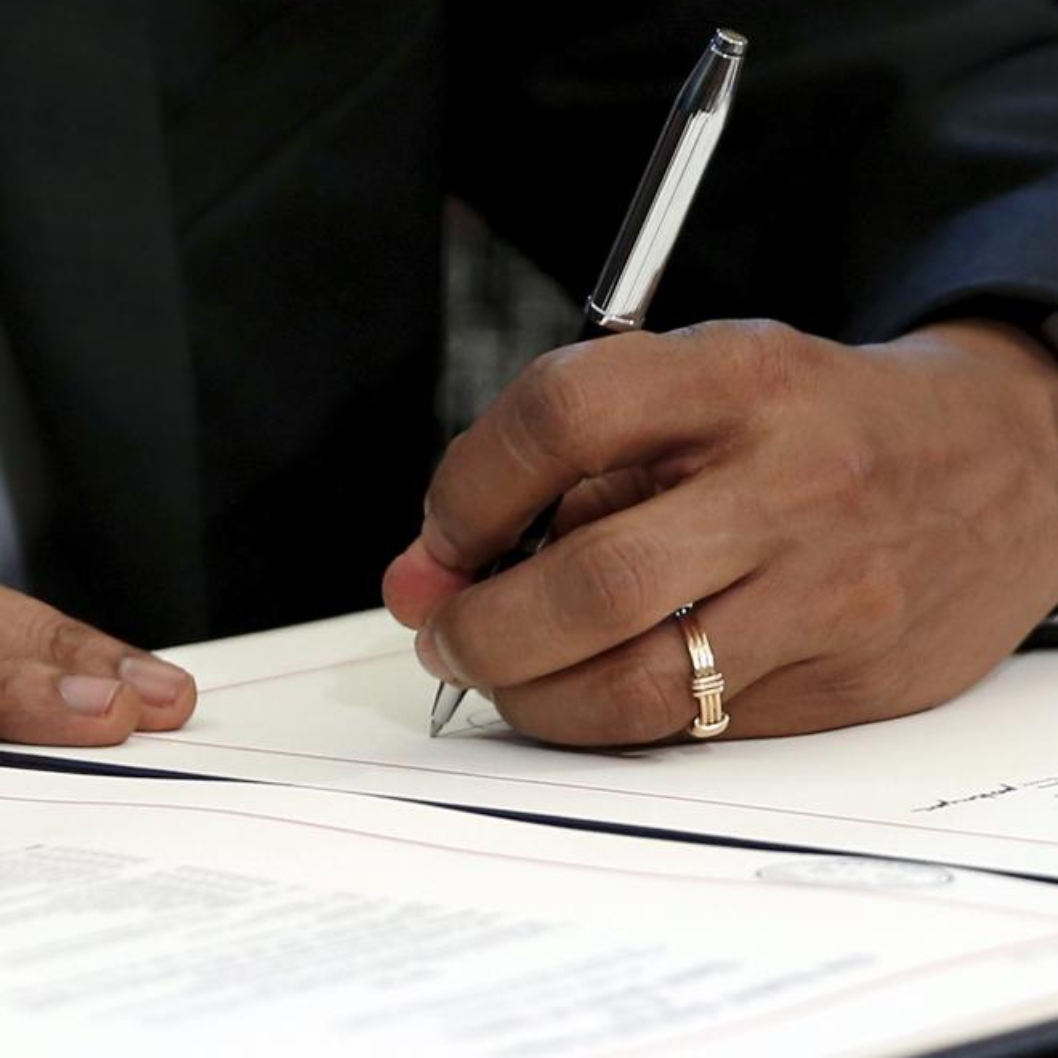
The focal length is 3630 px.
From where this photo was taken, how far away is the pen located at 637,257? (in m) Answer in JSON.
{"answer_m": 0.625}
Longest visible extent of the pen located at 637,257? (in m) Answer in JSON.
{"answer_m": 0.130}
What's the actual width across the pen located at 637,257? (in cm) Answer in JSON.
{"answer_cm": 0.9}
